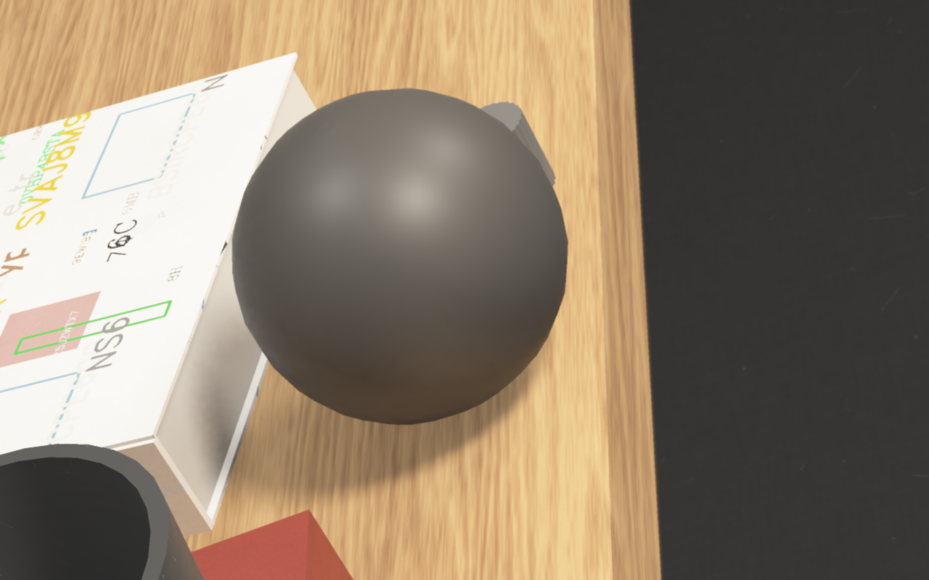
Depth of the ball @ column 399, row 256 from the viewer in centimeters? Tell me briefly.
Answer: I'd estimate 54.0 cm.
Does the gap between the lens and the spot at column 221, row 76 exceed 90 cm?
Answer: no
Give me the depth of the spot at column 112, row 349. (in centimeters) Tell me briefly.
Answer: The spot at column 112, row 349 sits about 60.7 cm away.
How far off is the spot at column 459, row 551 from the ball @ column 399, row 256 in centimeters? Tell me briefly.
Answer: That's roughly 5.8 cm.
